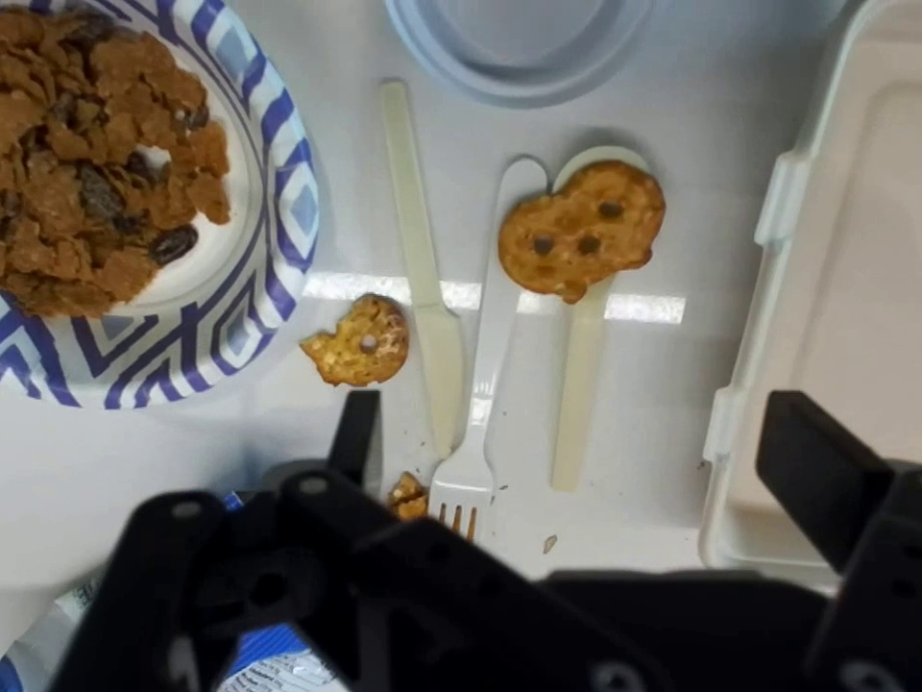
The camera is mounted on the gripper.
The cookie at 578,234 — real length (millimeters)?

61 millimetres

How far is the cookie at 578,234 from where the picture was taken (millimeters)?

256 millimetres

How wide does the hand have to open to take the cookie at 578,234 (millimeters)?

36 millimetres

